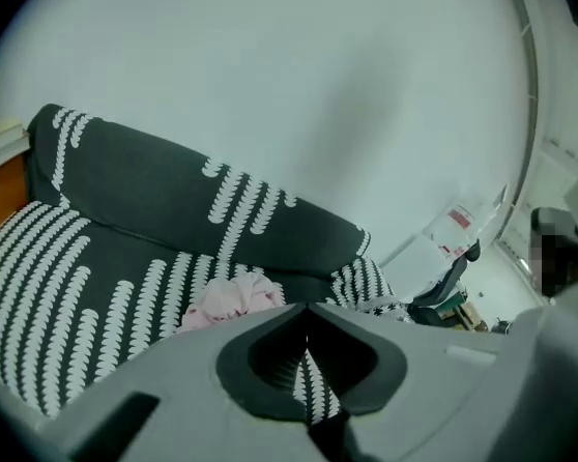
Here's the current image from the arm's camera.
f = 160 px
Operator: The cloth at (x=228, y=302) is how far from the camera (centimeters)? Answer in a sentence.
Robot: The cloth at (x=228, y=302) sits 29.8cm from the camera.
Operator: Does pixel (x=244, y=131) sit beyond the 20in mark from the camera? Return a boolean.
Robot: False
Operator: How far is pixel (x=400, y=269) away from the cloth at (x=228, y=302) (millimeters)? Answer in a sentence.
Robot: The distance separating pixel (x=400, y=269) and the cloth at (x=228, y=302) is roughly 1126mm.
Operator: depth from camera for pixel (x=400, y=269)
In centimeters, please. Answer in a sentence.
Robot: Seen from the camera, pixel (x=400, y=269) lies at a depth of 94.0cm.
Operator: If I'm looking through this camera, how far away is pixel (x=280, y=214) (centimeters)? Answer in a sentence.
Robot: The range from the camera to pixel (x=280, y=214) is 52.0cm.
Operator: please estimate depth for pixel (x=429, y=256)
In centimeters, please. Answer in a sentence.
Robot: From the viewpoint of this photo, pixel (x=429, y=256) is 78.4cm away.
